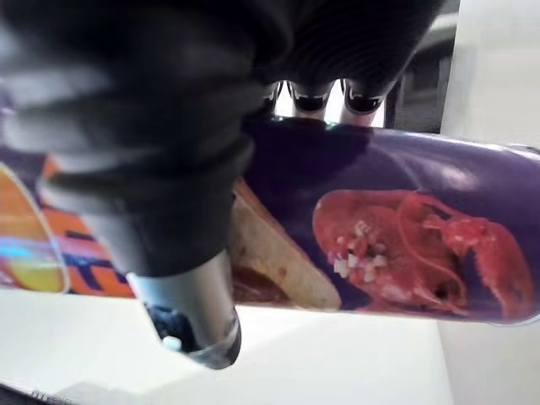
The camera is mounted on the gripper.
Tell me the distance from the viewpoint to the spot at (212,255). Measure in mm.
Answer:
65mm.
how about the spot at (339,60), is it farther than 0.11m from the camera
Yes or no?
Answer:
No.
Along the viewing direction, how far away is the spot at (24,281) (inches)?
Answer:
3.8in.
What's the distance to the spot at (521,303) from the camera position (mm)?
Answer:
92mm.
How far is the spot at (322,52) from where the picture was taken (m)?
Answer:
0.064m.
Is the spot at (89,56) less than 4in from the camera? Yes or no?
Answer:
Yes.
